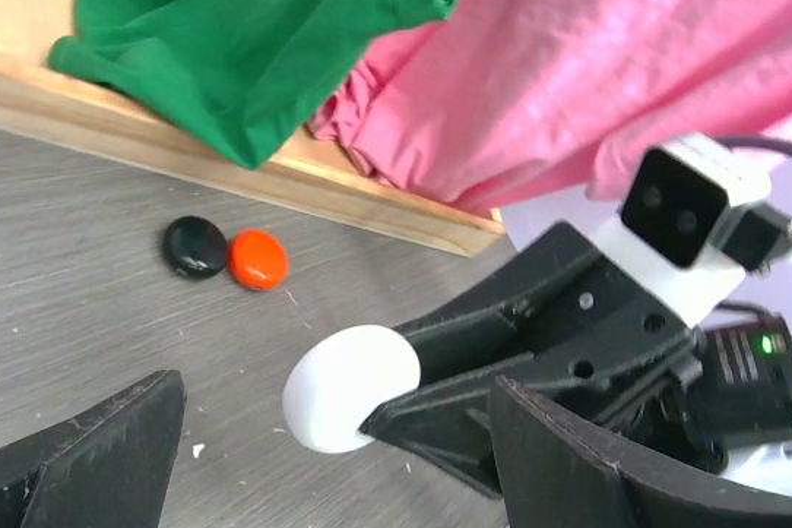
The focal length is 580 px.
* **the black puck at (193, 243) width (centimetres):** 5
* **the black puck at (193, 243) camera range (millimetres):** 412
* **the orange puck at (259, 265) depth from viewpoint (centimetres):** 44
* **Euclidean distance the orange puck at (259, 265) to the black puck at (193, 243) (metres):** 0.05
